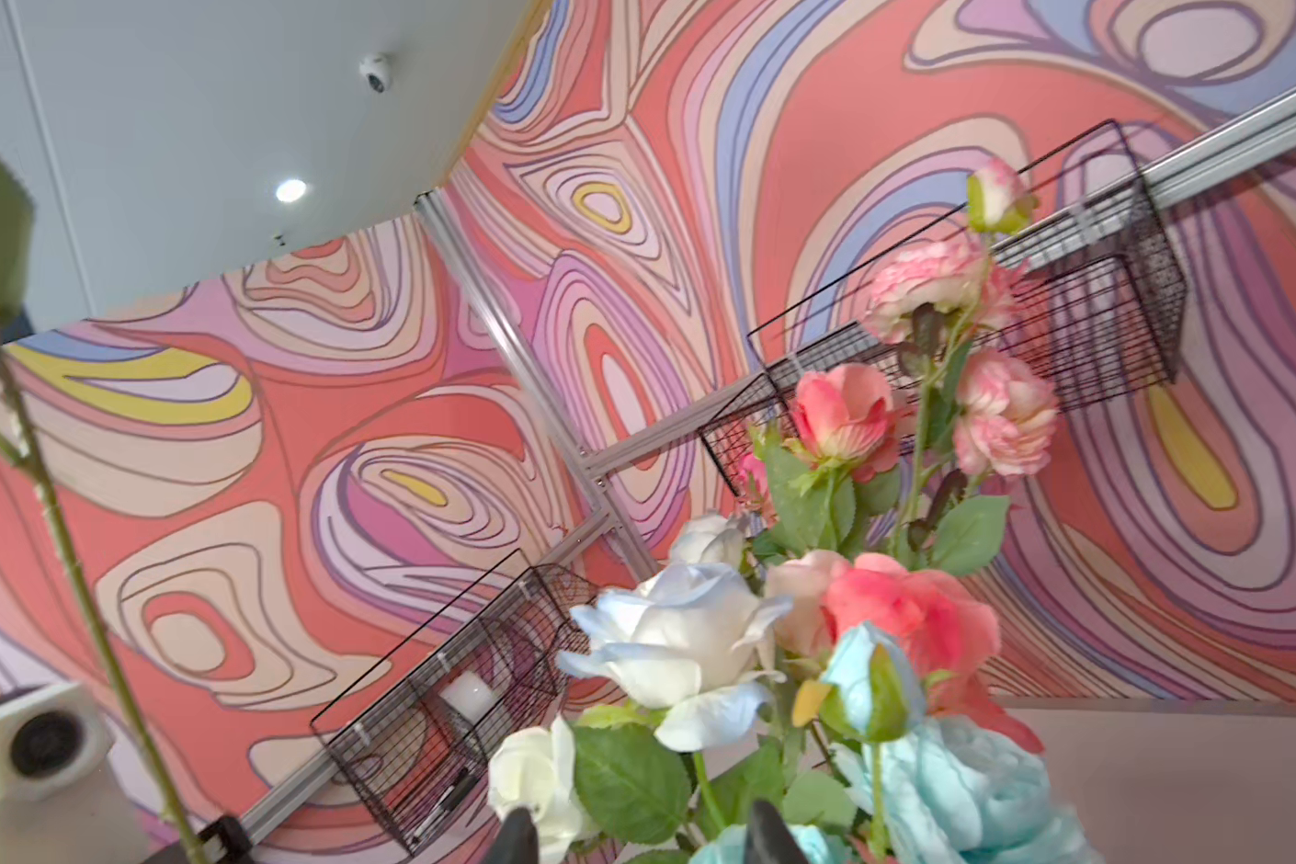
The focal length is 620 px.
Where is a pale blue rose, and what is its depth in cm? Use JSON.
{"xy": [998, 850], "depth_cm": 17.9}
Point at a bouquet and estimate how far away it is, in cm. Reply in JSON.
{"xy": [814, 629], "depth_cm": 26.2}
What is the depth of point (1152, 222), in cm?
45.5
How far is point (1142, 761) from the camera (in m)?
0.58
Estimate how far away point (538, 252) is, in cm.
94.6
